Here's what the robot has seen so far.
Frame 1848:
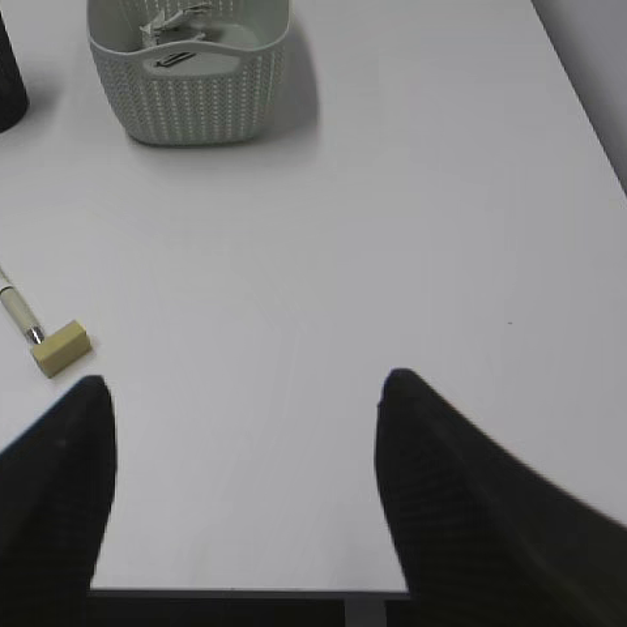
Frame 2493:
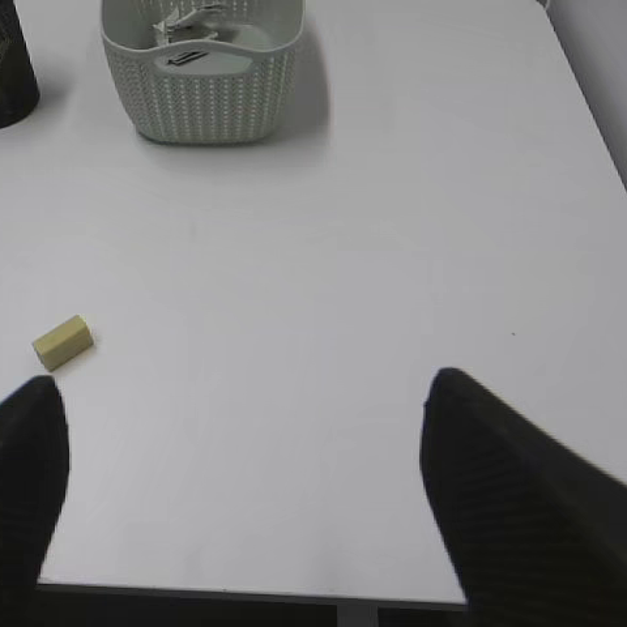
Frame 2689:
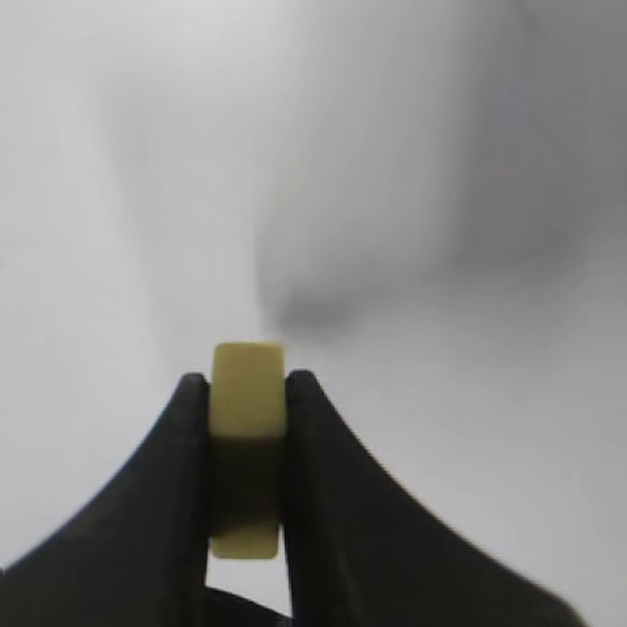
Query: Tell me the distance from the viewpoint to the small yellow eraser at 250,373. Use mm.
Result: 106
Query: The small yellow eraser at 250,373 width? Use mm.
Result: 11
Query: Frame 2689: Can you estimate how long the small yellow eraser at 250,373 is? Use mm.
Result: 36
